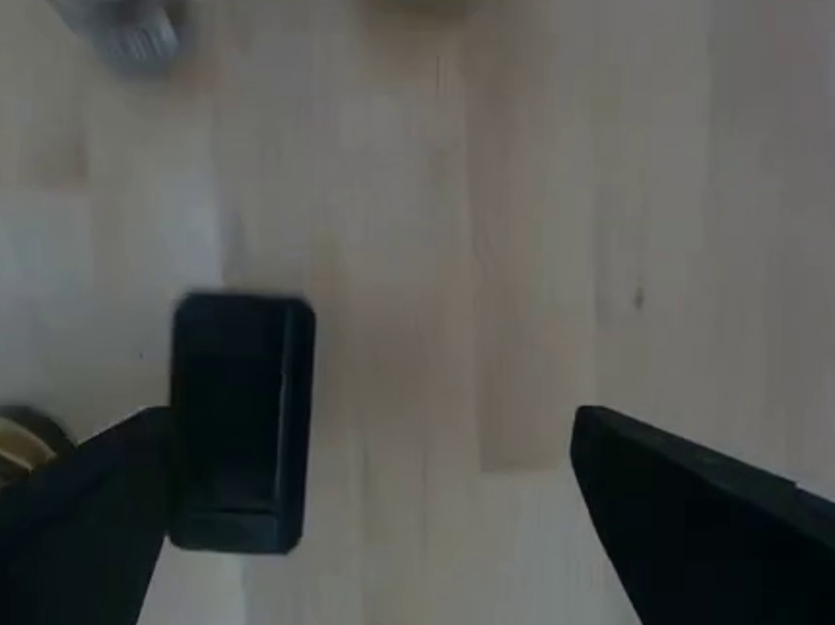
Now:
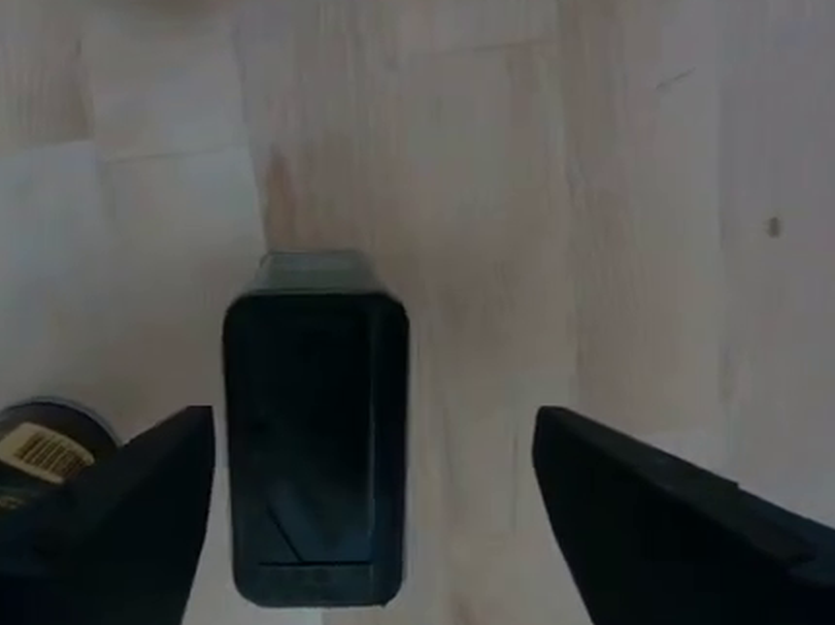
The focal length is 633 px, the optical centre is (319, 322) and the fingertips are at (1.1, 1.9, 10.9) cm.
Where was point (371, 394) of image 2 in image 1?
[281, 371]
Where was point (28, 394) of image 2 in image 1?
[5, 398]
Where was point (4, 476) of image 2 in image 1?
out of view
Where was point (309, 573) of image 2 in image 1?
[225, 520]
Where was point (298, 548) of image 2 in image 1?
[217, 497]
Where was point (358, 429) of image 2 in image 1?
[270, 399]
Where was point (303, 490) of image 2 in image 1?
[225, 450]
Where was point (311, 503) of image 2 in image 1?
[231, 461]
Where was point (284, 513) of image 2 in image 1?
[208, 471]
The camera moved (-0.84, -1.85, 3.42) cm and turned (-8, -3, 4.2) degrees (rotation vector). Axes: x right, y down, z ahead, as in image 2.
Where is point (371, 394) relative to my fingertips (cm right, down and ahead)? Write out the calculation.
Same point in image 1: (281, 371)
Lens distortion: small
Without the rotation = (281, 371) rotated by (8, 3, -4.2) degrees = (315, 284)
Shift in y = 284 - 394 = -110 px
Pixels from centre = 284 - 322 = -38 px
Depth = (focal length × move down - pixels from centre × move ahead) / shift = (633 × (-1.85) - (-38) × 3.42) / (-110) = (-1171.05 - (-129.96)) / (-110) = -1041.09 / (-110) = 9.5 cm
Right of the camera = (x - centre x) × depth / focal length = (371 - 319) × 9.5 / 633 = 0.8 cm
Down from the camera = (y - centre y) × depth / focal length = (394 - 322) × 9.5 / 633 = 1.1 cm
Offset = (right, down, depth) - fingertips = (0.8, 1.1, 9.5) - (1.1, 1.9, 10.9) = (-0.3, -0.8, -1.4) cm
Would the fingertips close on that exact spot? maybe
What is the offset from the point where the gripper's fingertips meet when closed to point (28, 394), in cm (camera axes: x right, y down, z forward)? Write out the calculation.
Same point in image 1: (5, 398)
Lens distortion: small
Without the rotation = (5, 398) rotated by (8, 3, -4.2) degrees = (51, 329)
Shift in y = 329 - 394 = -65 px
Pixels from centre = 329 - 322 = 7 px
Depth = (focal length × move down - pixels from centre × move ahead) / shift = (633 × (-1.85) - 7 × 3.42) / (-65) = (-1171.05 - 23.94) / (-65) = -1194.99 / (-65) = 18.4 cm
Right of the camera = (x - centre x) × depth / focal length = (28 - 319) × 18.4 / 633 = -8.5 cm
Down from the camera = (y - centre y) × depth / focal length = (394 - 322) × 18.4 / 633 = 2.1 cm
Offset = (right, down, depth) - fingertips = (-8.5, 2.1, 18.4) - (1.1, 1.9, 10.9) = (-9.6, 0.2, 7.5) cm
Would the fingertips close on that exact spot? no
